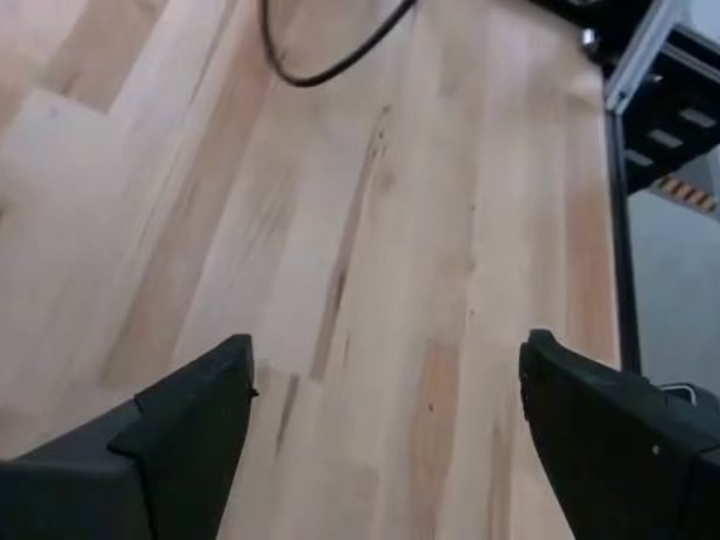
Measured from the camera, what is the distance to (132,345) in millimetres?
256

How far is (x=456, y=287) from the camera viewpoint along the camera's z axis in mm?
350

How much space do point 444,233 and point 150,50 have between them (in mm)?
243

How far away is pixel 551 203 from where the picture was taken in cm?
42.1

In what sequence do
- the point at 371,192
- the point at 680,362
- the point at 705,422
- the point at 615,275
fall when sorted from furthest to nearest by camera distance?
the point at 680,362 → the point at 615,275 → the point at 371,192 → the point at 705,422

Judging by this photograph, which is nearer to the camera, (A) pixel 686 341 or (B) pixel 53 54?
(B) pixel 53 54

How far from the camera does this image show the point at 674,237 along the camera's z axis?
178.4 cm

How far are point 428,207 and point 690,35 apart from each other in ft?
1.541

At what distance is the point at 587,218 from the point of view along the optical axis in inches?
16.96

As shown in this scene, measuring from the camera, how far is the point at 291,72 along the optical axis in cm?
36.8

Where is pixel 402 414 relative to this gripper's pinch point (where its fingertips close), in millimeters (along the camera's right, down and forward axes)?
(20, 69, 190)

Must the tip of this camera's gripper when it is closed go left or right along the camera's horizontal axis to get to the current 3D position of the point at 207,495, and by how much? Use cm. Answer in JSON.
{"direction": "left", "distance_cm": 3.1}

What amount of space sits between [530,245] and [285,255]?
0.202 meters

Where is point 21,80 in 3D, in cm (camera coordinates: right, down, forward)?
(-20.5, -11.5, 28.6)

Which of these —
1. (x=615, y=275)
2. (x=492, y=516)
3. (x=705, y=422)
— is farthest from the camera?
(x=615, y=275)

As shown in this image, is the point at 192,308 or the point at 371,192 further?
the point at 371,192

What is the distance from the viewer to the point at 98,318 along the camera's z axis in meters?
0.254

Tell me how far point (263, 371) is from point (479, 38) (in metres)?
0.380

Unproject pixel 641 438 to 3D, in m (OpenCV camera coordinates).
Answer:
(0.039, 0.024, 0.068)

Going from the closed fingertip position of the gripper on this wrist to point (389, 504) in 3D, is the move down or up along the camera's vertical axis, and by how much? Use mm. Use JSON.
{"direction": "down", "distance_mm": 114}

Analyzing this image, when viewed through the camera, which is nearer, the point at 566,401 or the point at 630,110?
the point at 566,401

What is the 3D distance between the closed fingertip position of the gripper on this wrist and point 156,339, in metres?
0.193

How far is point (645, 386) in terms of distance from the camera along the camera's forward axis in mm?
80

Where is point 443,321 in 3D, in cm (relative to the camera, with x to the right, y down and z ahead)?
(5.7, 3.6, 33.5)

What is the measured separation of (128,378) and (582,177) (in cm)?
40.6

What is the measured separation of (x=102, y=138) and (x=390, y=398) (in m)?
0.238

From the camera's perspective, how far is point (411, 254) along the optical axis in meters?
0.346
